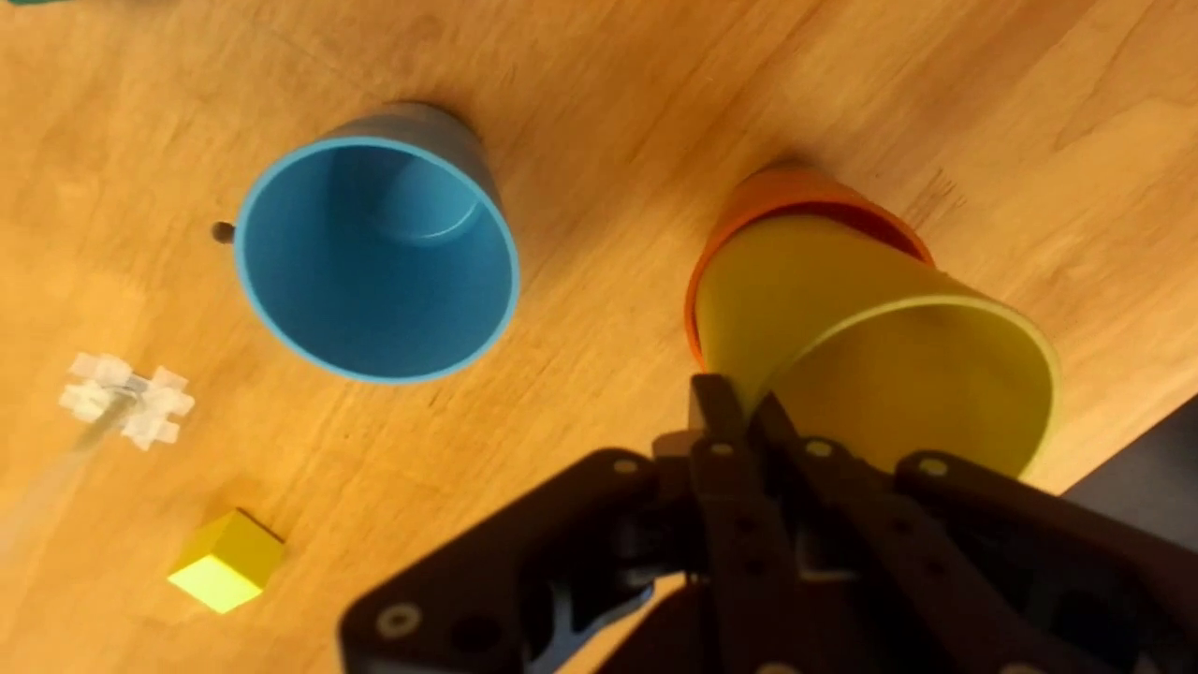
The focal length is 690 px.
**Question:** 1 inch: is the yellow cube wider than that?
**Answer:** Yes

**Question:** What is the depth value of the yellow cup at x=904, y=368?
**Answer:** 8.0 inches

